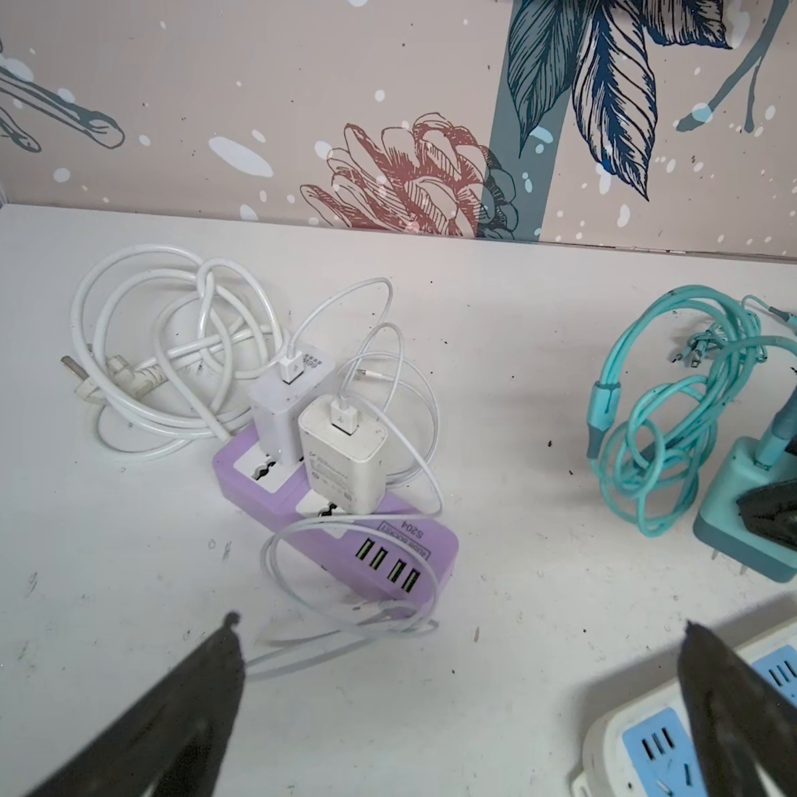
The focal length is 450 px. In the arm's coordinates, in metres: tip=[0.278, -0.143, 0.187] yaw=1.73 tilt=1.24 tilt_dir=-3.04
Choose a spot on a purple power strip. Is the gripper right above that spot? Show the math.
Purple power strip: at (372, 551)
Going straight down, the gripper lands at: (397, 763)
Error right in the picture ≈ -0.025 m
Error up in the picture ≈ 0.086 m
Picture right, in the arm's axes = (cos(yaw), sin(yaw)) = (cos(1.73), sin(1.73)) = (-0.159, 0.987)
Picture up, in the arm's axes = (-sin(yaw), cos(yaw)) = (-0.987, -0.159)
Move = error right × picture right + error up × picture up = -0.025 × (-0.159, 0.987) + 0.086 × (-0.987, -0.159) = (-0.081, -0.038) m
Goal = tip + move = (0.278, -0.143) + (-0.081, -0.038) = (0.197, -0.181) m
Distance to move = √((-0.081)² + (-0.038)²) = 0.089 m
Lined up (within 0.02 m)? 0.089 ≥ 0.02, so no
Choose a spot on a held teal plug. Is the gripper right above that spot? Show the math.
Held teal plug: at (732, 491)
Going straight down, the gripper lands at: (397, 763)
Error right in the picture ≈ 0.122 m
Error up in the picture ≈ 0.071 m
Picture right, in the arm's axes = (cos(yaw), sin(yaw)) = (cos(1.73), sin(1.73)) = (-0.159, 0.987)
Picture up, in the arm's axes = (-sin(yaw), cos(yaw)) = (-0.987, -0.159)
Move = error right × picture right + error up × picture up = 0.122 × (-0.159, 0.987) + 0.071 × (-0.987, -0.159) = (-0.089, 0.109) m
Goal = tip + move = (0.278, -0.143) + (-0.089, 0.109) = (0.189, -0.034) m
Distance to move = √((-0.089)² + 0.109²) = 0.141 m
Lined up (within 0.02 m)? 0.141 ≥ 0.02, so no
